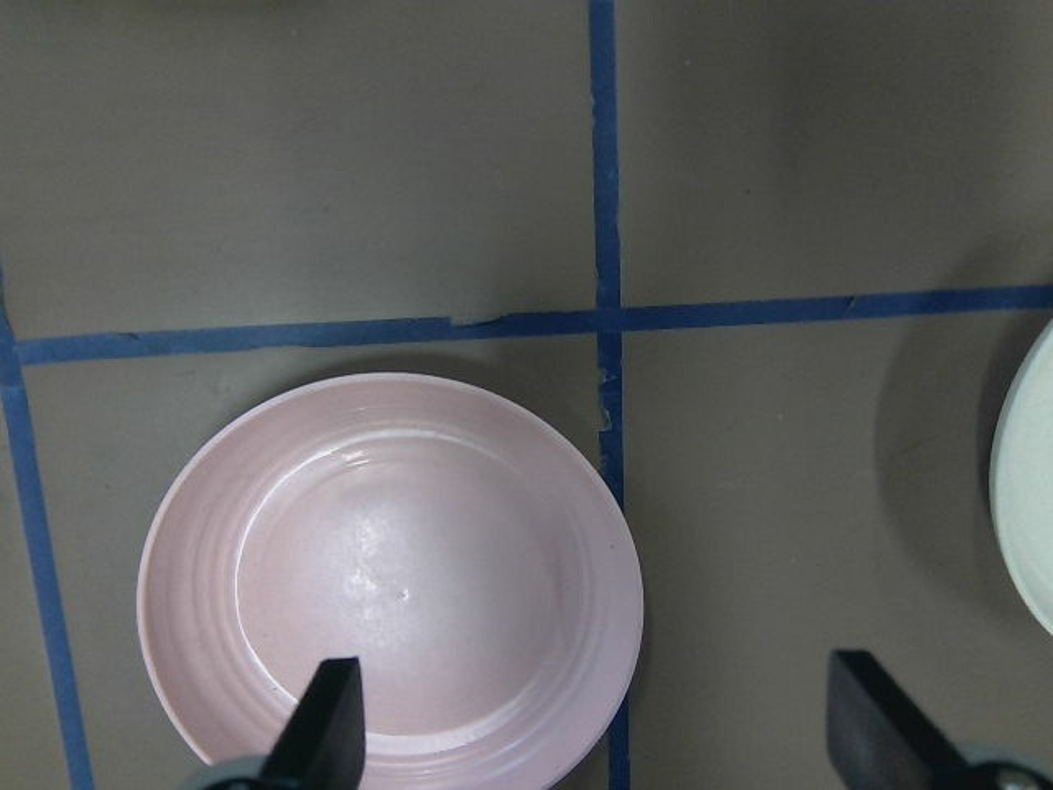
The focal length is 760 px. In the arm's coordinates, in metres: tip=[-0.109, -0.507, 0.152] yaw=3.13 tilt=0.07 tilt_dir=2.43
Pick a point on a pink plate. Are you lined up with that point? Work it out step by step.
Pink plate: at (400, 522)
Spot straight below the gripper: (541, 472)
Gap right in the picture ≈ -0.061 m
Gap up in the picture ≈ -0.020 m
Picture right, in the arm's axes = (cos(yaw), sin(yaw)) = (cos(3.13), sin(3.13)) = (-1.000, 0.012)
Picture up, in the arm's axes = (-sin(yaw), cos(yaw)) = (-0.012, -1.000)
Move = gap right · picture right + gap up · picture up = -0.061 · (-1.000, 0.012) + (-0.020) · (-0.012, -1.000) = (0.061, 0.019) m
Goal = tip + move = (-0.109, -0.507) + (0.061, 0.019) = (-0.048, -0.488) m
Distance to move = √(0.061² + 0.019²) = 0.064 m
Lined up (within 0.02 m)? 0.064 ≥ 0.02, so no
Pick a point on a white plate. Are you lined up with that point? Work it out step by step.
White plate: at (1022, 456)
Spot straight below the gripper: (541, 472)
Gap right in the picture ≈ 0.205 m
Gap up in the picture ≈ 0.001 m
Picture right, in the arm's axes = (cos(yaw), sin(yaw)) = (cos(3.13), sin(3.13)) = (-1.000, 0.012)
Picture up, in the arm's axes = (-sin(yaw), cos(yaw)) = (-0.012, -1.000)
Move = gap right · picture right + gap up · picture up = 0.205 · (-1.000, 0.012) + 0.001 · (-0.012, -1.000) = (-0.205, 0.001) m
Goal = tip + move = (-0.109, -0.507) + (-0.205, 0.001) = (-0.314, -0.506) m
Distance to move = √((-0.205)² + 0.001²) = 0.205 m
Lined up (within 0.02 m)? 0.205 ≥ 0.02, so no
